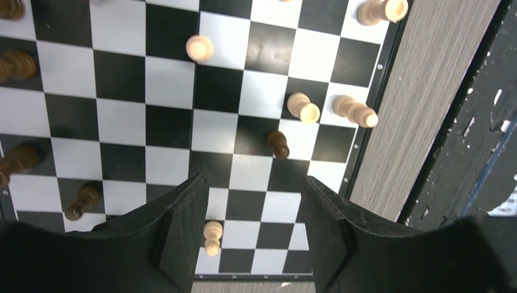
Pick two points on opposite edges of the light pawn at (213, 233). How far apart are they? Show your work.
Actual span ≈ 2.9 cm
Edge pixels: (213, 220), (213, 256)
Span in pixels = 256 - 220 = 36 px
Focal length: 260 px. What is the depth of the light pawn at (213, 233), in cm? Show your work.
Distance = focal length * actual span / span in pixels = 260 * 2.9 / 36 = 20.9 cm
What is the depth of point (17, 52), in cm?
15.7
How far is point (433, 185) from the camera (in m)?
0.265
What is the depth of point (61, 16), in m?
0.156
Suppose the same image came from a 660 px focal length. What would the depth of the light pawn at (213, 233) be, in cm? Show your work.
Distance = focal length * actual span / span in pixels = 660 * 2.9 / 36 = 53.2 cm
